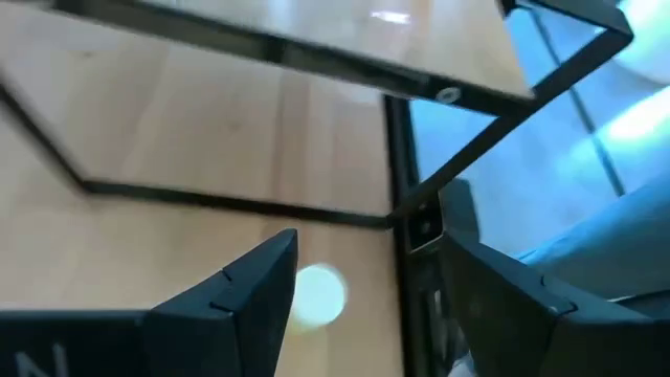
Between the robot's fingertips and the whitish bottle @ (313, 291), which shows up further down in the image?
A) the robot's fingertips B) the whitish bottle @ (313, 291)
B
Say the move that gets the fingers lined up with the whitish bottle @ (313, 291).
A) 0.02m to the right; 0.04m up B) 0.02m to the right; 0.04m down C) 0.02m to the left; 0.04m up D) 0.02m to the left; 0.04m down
D
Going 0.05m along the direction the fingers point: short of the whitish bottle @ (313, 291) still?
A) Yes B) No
B
